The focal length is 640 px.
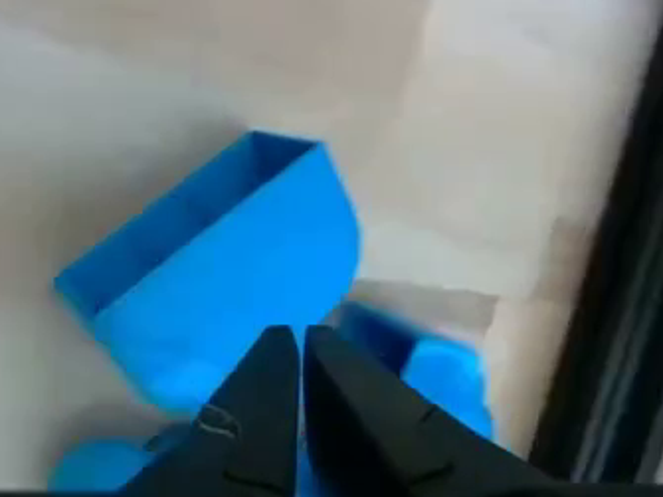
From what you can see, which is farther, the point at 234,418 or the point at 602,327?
the point at 602,327

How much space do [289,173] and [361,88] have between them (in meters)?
0.055

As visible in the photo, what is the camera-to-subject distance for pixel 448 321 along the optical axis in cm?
23.4

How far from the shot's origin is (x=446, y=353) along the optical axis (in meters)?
0.188

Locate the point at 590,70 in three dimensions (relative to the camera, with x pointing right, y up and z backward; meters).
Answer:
(0.093, 0.065, -0.247)

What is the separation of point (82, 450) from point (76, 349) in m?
0.025

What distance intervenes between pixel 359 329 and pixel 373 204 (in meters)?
0.038

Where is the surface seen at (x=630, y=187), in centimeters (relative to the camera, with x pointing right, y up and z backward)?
(11.6, 2.4, -26.9)

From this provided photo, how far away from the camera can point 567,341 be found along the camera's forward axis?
27.8 centimetres

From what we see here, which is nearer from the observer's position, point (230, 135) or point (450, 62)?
point (230, 135)

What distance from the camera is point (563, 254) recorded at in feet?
0.865

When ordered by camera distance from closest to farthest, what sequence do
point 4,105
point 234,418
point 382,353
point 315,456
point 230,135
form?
point 234,418 → point 315,456 → point 4,105 → point 230,135 → point 382,353

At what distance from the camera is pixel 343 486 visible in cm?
8.0

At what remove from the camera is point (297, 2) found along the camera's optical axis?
169 mm

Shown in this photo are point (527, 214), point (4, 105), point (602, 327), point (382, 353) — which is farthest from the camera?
point (602, 327)

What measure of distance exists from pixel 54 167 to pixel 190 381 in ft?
0.190

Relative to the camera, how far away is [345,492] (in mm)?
79

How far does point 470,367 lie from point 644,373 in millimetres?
133

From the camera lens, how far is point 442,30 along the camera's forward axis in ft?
0.658

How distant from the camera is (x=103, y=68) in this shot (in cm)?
14.3

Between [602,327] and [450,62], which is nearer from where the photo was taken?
[450,62]

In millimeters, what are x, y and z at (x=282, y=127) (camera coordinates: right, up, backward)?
(-14, 33, -175)

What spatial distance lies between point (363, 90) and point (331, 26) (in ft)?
0.067
